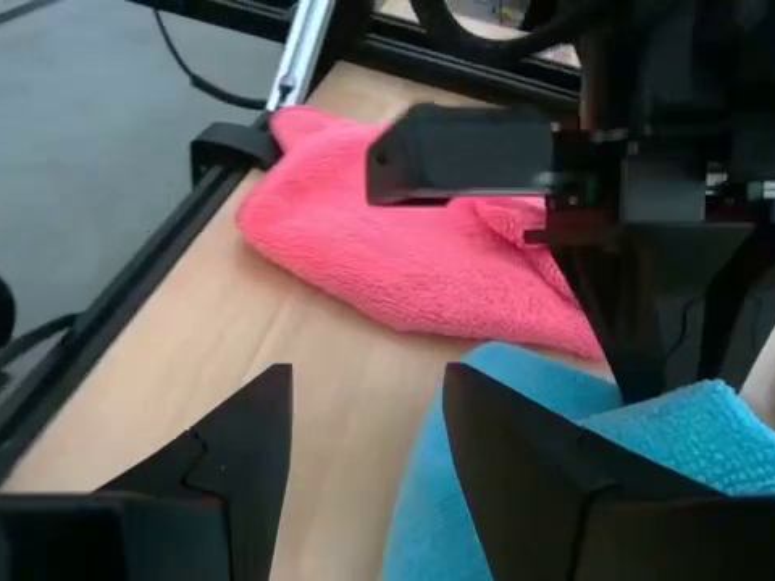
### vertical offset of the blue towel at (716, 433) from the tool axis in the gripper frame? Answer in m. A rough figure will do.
down by 0.01 meters

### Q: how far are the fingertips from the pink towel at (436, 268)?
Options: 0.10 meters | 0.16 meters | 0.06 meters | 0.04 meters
0.16 meters

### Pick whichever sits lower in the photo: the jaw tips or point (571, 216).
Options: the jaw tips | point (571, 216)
the jaw tips

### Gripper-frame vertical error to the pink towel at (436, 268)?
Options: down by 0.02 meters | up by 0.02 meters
down by 0.02 meters

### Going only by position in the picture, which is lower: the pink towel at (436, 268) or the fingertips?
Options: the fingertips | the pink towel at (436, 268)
the fingertips

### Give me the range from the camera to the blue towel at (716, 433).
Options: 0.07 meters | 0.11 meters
0.11 meters

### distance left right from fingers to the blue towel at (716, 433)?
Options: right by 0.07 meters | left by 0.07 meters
right by 0.07 meters

